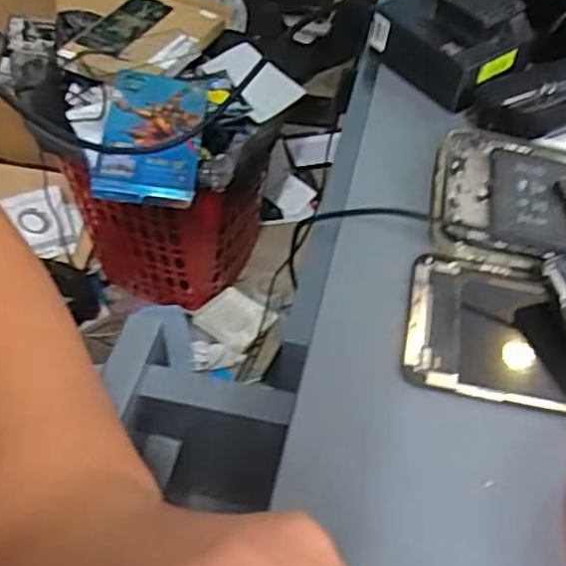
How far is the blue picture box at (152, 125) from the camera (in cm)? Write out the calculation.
Edge pixels: (157, 75), (139, 203)
Physical size ≈ 16.1 cm
Size in pixels = sqrt((157 - 139)^2 + (203 - 75)^2) = 129 px
Focal length ≈ 680 px
Depth = focal length * physical size / size in pixels = 680 * 16.1 / 129 = 84.9 cm
